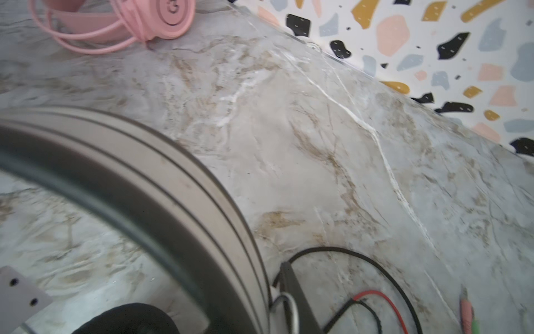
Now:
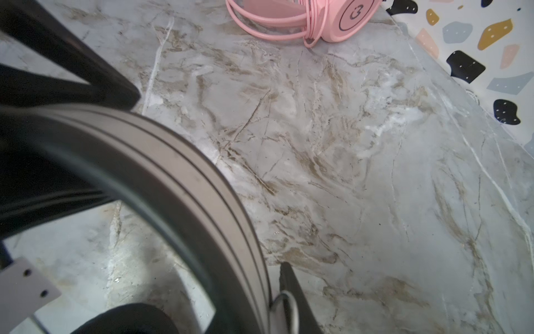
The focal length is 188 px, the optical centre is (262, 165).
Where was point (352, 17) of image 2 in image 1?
[172, 11]
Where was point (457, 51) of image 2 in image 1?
[288, 15]
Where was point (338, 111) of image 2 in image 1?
[192, 94]
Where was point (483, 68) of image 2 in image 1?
[309, 21]
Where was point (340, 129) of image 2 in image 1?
[197, 108]
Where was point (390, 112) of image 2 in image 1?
[241, 79]
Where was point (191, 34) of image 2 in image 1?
[17, 73]
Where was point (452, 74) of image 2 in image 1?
[296, 34]
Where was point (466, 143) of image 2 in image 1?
[312, 83]
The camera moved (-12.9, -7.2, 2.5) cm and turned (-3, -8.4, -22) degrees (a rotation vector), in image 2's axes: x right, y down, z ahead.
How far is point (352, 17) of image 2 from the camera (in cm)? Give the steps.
Match in image 1: (172, 11)
Lens distortion: small, but non-square pixels can throw off triangulation
Depth ≈ 26.5 cm
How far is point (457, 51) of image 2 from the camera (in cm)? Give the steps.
Match in image 1: (288, 15)
Lens distortion: small, but non-square pixels can throw off triangulation
Depth ≈ 33.1 cm
